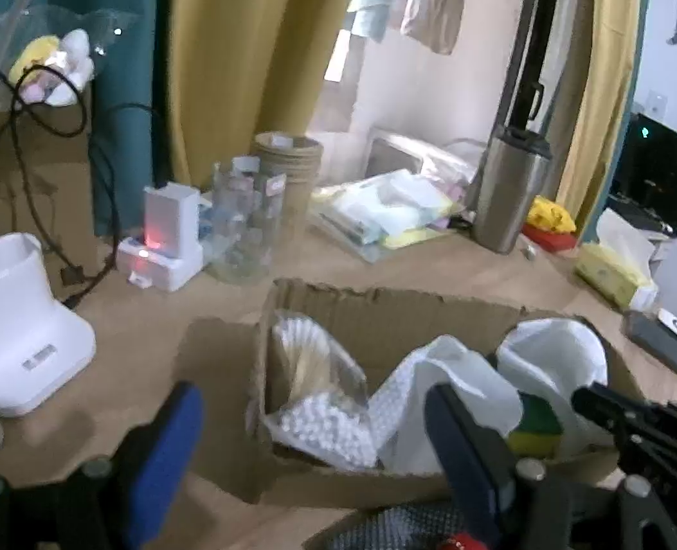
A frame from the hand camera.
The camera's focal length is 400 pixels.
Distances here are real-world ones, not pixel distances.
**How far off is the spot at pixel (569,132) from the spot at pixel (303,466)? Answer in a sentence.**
The estimated distance from the spot at pixel (569,132) to the spot at pixel (303,466) is 0.988 m.

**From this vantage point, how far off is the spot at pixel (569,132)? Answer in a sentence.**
From the look of it, the spot at pixel (569,132) is 0.810 m from the camera.

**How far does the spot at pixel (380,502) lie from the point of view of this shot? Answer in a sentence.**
The spot at pixel (380,502) has a depth from the camera of 0.180 m.

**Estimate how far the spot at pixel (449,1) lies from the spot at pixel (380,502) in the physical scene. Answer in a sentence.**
The distance separating the spot at pixel (380,502) and the spot at pixel (449,1) is roughly 1.621 m.

